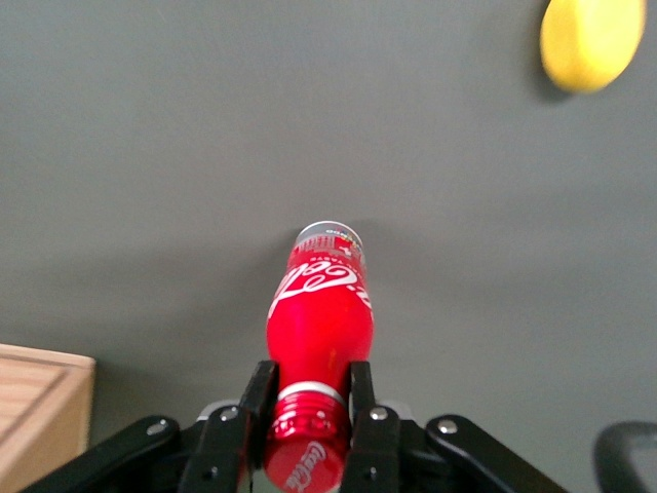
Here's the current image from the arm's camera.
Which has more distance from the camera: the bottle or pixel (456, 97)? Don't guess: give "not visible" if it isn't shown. pixel (456, 97)
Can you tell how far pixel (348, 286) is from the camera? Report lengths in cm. 17.7 centimeters
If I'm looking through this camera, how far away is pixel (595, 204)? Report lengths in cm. 35.2 centimeters
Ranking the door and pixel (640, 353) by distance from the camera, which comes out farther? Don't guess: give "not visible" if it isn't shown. not visible
